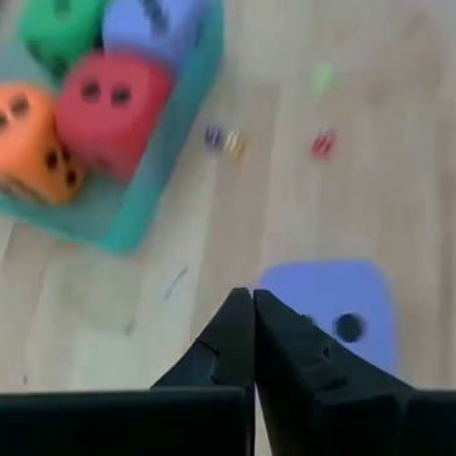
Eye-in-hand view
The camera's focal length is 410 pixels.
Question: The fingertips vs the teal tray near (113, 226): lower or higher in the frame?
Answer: lower

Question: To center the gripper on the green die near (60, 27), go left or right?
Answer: left

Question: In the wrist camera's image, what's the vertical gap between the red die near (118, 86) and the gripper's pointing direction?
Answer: up: 0.054 m

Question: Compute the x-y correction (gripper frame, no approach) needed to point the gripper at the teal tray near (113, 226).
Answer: left: 0.082 m and down: 0.040 m

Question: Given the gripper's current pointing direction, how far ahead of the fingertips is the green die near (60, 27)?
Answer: 0.265 m

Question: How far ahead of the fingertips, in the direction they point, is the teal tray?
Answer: 0.181 m

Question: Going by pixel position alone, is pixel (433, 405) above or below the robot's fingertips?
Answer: below

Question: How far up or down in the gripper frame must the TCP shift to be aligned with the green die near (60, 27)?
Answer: up: 0.099 m

